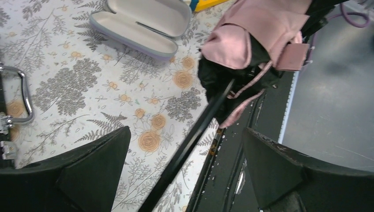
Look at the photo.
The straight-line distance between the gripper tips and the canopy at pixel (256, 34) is 89 mm.
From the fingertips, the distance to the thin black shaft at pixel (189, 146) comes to 20 mm.
